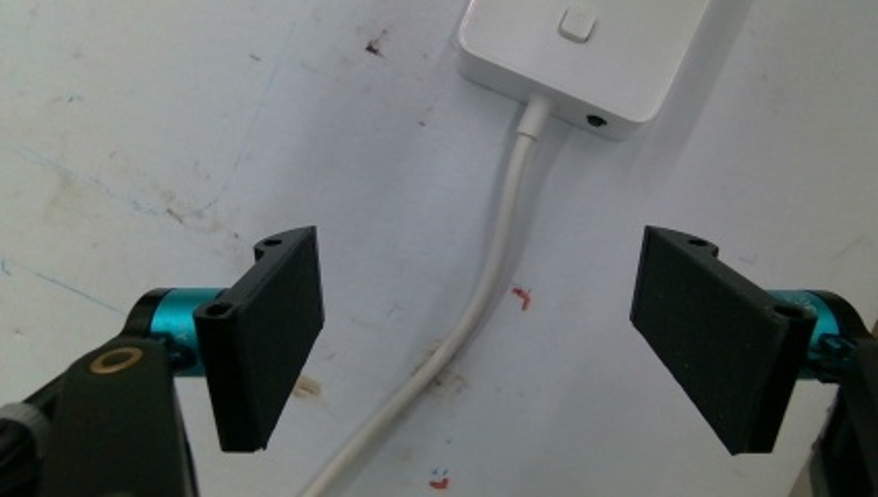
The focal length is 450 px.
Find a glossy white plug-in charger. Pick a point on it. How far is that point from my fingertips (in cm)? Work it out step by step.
Where the fingertips would meet: at (479, 256), depth ≈ 11.2 cm
Glossy white plug-in charger: at (593, 52), depth ≈ 17.7 cm
Forward = object depth − fingertip depth = 17.7 − 11.2 = 6.5 cm
Right of the fingertips ≈ 5.1 cm
Down from the fingertips ≈ -8.0 cm
Distance = √(forward² + right² + down²) = √(6.5² + 5.1² + (-8.0)²) = 11.5 cm
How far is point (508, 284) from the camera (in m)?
0.211
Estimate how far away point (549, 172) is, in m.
0.208
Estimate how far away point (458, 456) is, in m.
0.214
